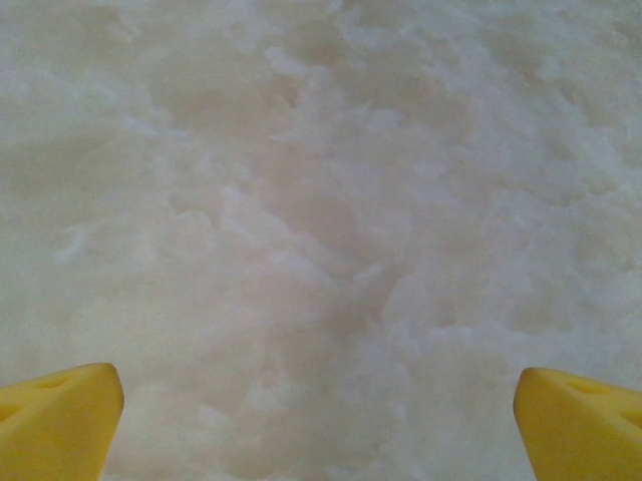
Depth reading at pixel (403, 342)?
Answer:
Pixel (403, 342) sits about 6.4 in away.
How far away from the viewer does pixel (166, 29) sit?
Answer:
The depth is 8.0 in.
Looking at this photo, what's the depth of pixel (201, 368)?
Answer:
Depth: 5.6 in.
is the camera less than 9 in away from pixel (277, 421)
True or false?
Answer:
true
